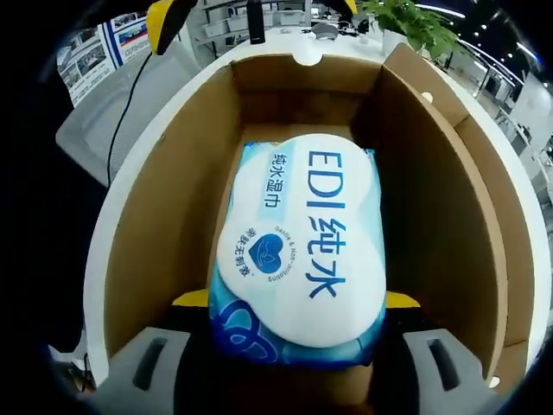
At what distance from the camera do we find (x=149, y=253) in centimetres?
7.1

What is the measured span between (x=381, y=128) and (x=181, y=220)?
181 mm

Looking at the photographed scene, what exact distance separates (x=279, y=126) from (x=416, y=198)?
0.540 feet

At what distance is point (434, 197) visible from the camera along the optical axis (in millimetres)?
77

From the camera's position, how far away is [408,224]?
0.103 m

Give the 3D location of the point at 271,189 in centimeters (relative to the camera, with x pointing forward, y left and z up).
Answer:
(8.7, 0.9, 1.1)

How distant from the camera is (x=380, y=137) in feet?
0.478

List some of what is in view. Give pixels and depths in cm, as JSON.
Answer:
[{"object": "wipes pack", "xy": [298, 251], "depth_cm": 7.2}]

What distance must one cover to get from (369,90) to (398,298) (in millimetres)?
185

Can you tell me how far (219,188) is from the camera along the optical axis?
0.156m

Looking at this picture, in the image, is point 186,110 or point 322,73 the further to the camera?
point 322,73

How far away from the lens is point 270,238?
0.075 meters

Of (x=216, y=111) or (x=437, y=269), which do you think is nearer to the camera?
(x=437, y=269)

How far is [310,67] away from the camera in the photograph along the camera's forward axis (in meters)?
0.131

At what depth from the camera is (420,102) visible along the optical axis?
0.080 m

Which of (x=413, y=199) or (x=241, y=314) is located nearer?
(x=241, y=314)

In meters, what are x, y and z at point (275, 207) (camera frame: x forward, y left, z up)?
(0.082, 0.007, 0.002)

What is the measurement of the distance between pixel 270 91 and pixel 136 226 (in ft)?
0.552
